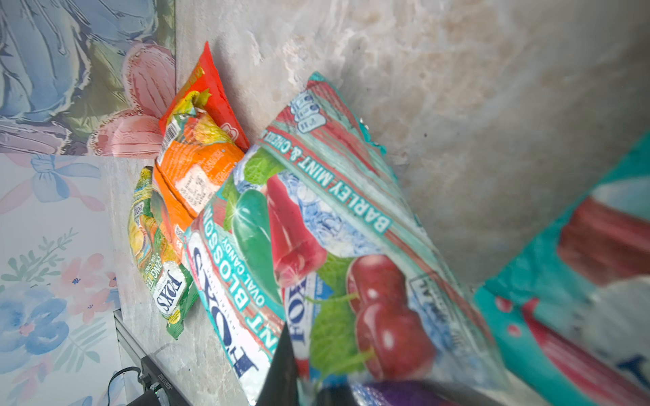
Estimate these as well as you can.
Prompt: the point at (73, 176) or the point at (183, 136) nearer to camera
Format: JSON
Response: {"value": "point at (183, 136)"}

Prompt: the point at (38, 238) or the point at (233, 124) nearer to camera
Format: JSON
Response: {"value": "point at (233, 124)"}

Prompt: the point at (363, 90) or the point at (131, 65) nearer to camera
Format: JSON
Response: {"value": "point at (363, 90)"}

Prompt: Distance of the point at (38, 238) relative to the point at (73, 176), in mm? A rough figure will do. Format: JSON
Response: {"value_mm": 133}

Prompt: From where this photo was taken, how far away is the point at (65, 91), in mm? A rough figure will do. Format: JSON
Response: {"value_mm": 163}

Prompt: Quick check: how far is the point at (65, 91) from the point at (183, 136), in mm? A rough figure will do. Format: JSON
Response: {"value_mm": 87}

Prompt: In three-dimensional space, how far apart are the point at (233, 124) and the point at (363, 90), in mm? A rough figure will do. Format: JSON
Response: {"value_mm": 103}

